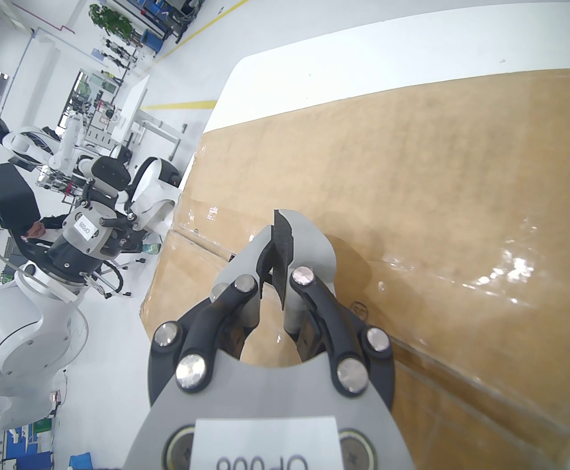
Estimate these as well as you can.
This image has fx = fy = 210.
Prompt: What's the z-distance of the box at (401, 156) from the camera? Round it.
Response: 9 centimetres.

Prompt: i need the depth for the spot at pixel (103, 30)
Round it.
Response: 436 centimetres.

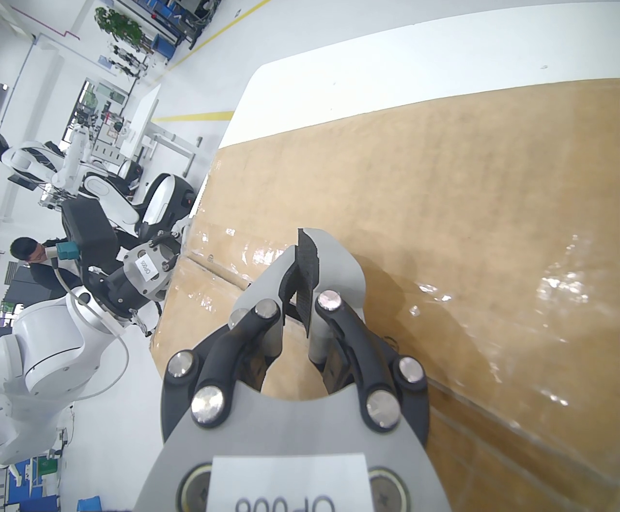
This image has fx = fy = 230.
Prompt: What's the z-distance of the box at (460, 219) from the camera? Round it.
Response: 8 centimetres.

Prompt: i need the depth for the spot at pixel (385, 192)
Round it.
Response: 11 centimetres.

